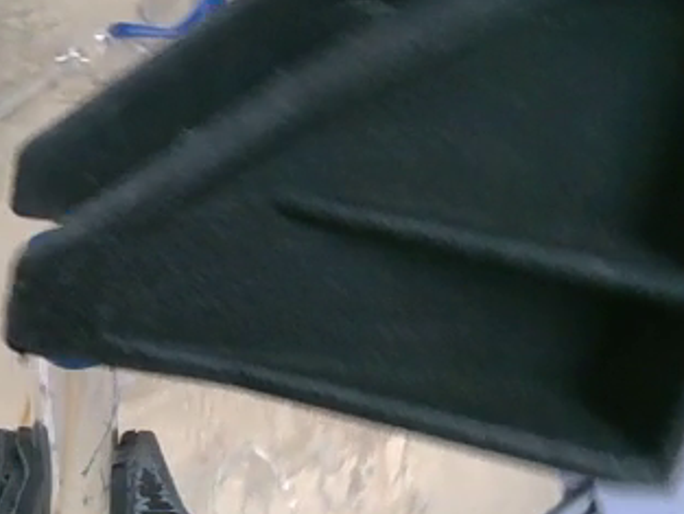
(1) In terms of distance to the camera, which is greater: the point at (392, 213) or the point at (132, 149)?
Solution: The point at (132, 149).
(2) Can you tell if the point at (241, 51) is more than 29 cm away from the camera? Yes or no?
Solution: No.
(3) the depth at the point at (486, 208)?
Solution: 11.4 cm.
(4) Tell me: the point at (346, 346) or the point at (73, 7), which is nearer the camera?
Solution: The point at (346, 346).
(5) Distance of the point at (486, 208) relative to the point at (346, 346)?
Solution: 2.3 cm.
